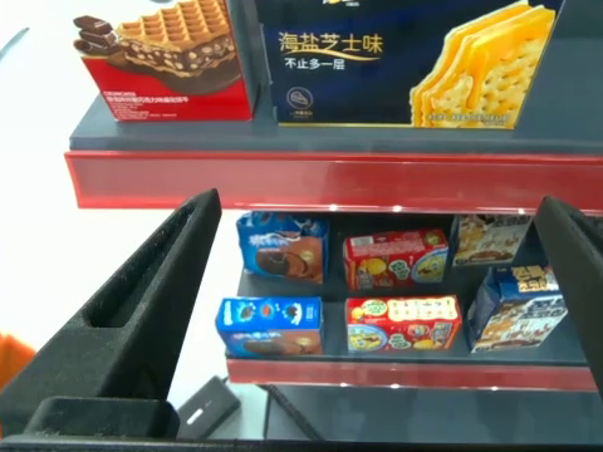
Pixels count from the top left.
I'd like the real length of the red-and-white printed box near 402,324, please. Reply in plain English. Measured along its longest side, the red-and-white printed box near 402,324 is about 13.7 centimetres.
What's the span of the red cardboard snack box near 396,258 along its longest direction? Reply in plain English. The span of the red cardboard snack box near 396,258 along its longest direction is 13.8 centimetres.
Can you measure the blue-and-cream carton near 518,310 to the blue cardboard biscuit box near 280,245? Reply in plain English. distance from the blue-and-cream carton near 518,310 to the blue cardboard biscuit box near 280,245 is roughly 30.8 centimetres
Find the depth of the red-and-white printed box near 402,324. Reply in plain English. The range from the camera to the red-and-white printed box near 402,324 is 49.2 centimetres.
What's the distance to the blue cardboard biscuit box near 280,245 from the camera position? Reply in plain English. The distance from the camera to the blue cardboard biscuit box near 280,245 is 56.4 centimetres.
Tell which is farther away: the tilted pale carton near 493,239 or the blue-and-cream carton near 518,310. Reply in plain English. Between the tilted pale carton near 493,239 and the blue-and-cream carton near 518,310, the object deeper in the scene is the tilted pale carton.
